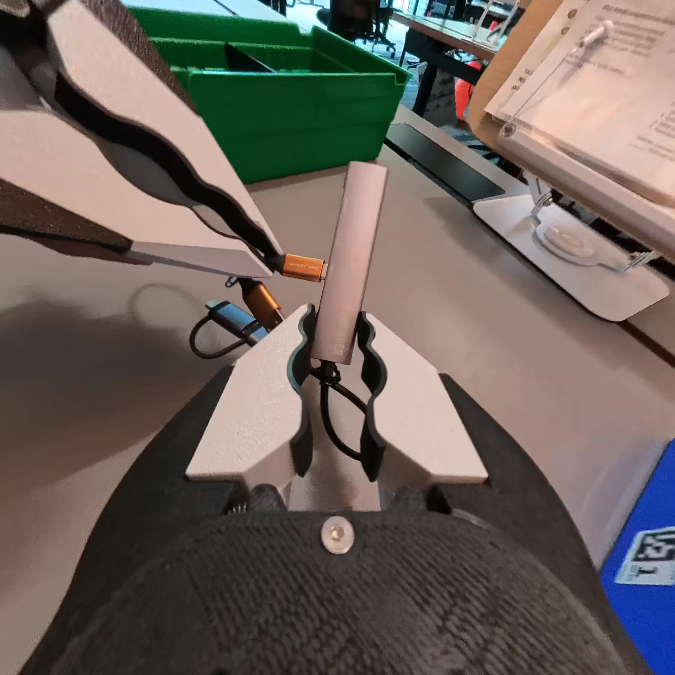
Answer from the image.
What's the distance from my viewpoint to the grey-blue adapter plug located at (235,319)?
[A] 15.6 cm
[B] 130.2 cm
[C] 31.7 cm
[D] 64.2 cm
A

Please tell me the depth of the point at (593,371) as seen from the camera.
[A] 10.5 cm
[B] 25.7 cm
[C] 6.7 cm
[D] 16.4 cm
B

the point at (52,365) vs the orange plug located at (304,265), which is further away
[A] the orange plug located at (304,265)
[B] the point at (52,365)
B

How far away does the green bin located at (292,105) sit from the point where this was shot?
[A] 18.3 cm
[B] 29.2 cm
B

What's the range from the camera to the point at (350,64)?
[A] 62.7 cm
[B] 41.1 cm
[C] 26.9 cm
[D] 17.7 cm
B

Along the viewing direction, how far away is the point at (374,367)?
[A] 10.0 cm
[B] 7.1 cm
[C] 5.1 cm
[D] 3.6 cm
A

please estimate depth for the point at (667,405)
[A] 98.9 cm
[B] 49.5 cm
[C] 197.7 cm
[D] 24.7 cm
D

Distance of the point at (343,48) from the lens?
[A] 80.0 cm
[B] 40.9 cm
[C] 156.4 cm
B

